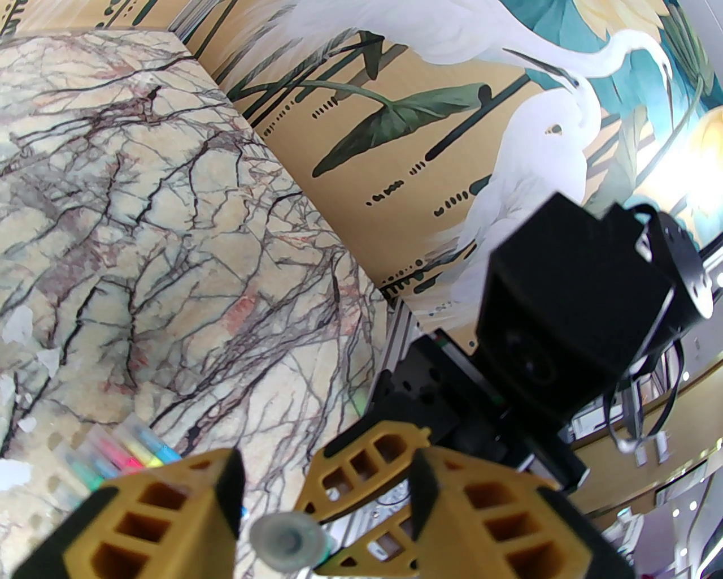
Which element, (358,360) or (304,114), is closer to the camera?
(358,360)

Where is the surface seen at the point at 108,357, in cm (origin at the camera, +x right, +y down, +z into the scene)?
(-17.7, 6.3, 26.0)

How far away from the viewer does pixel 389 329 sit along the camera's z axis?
64.8 centimetres

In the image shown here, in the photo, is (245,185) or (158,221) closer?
(158,221)

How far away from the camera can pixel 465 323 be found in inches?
29.16

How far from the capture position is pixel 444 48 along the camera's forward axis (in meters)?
0.522

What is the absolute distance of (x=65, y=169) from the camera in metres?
0.291

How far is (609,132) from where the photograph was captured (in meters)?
0.485

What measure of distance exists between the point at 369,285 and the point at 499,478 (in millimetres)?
603

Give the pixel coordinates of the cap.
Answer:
(288,540)

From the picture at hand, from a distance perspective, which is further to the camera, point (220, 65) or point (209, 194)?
point (220, 65)

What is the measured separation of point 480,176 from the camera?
0.606 meters

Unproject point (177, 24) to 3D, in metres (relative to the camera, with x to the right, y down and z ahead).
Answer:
(-0.306, -0.511, 0.577)

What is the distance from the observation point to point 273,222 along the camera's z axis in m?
0.531

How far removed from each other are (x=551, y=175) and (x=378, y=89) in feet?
1.121

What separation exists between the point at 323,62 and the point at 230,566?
0.689 meters

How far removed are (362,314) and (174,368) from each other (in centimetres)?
35.0

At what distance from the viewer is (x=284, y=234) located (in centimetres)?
53.8
